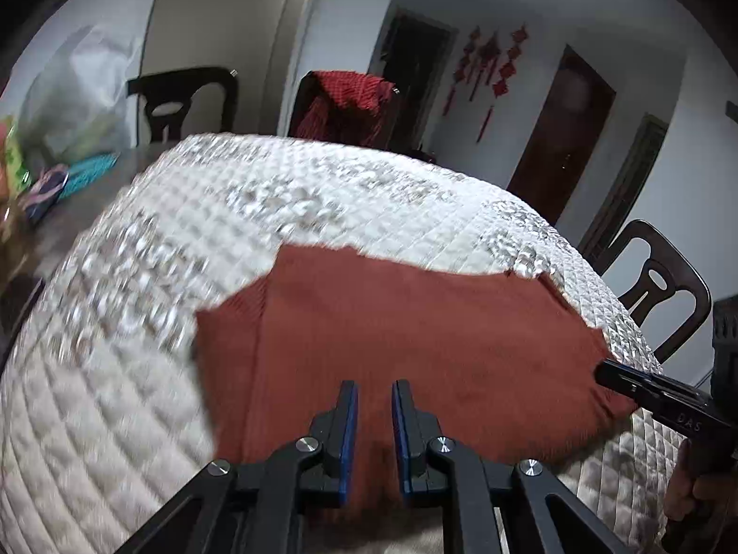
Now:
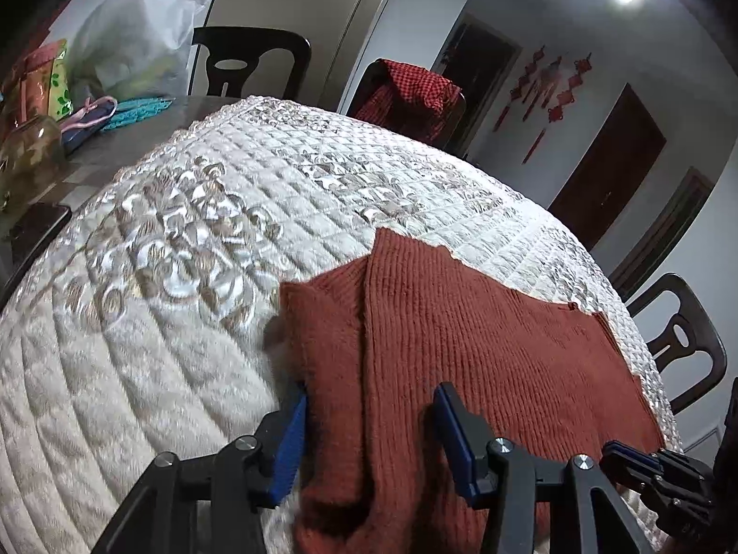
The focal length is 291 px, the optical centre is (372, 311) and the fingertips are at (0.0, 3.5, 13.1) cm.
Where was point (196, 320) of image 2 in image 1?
[143, 348]
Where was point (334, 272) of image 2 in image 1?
[243, 289]
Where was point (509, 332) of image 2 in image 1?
[420, 311]
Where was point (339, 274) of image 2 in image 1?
[248, 290]
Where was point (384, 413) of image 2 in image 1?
[273, 401]
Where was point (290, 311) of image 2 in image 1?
[202, 331]
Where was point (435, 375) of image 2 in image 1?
[328, 362]
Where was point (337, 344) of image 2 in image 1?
[241, 348]
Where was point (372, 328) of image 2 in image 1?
[267, 331]
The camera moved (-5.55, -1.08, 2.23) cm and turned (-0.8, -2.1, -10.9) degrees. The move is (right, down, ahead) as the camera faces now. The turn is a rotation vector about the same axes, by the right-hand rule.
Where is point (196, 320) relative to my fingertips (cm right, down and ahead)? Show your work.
In image 1: (143, 348)
Lens distortion: too large to triangulate
Estimated depth ≈ 12.7 cm
Right of the camera ≈ -8.8 cm
Down from the camera ≈ 0.4 cm
Offset = (right, down, depth) − fingertips = (-8.8, 0.4, 12.7) − (0.0, 3.5, 13.1) = (-8.8, -3.1, -0.4) cm
Between the fingers? no
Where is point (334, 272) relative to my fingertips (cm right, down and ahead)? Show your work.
In image 1: (243, 289)
Lens distortion: too large to triangulate
Estimated depth ≈ 17.0 cm
Right of the camera = (x − centre x) × depth / focal length = (334 − 372) × 17.0 / 291 = -2.2 cm
Down from the camera = (y − centre y) × depth / focal length = (272 − 311) × 17.0 / 291 = -2.3 cm
Offset = (right, down, depth) − fingertips = (-2.2, -2.3, 17.0) − (0.0, 3.5, 13.1) = (-2.2, -5.8, 3.9) cm
Between the fingers? no
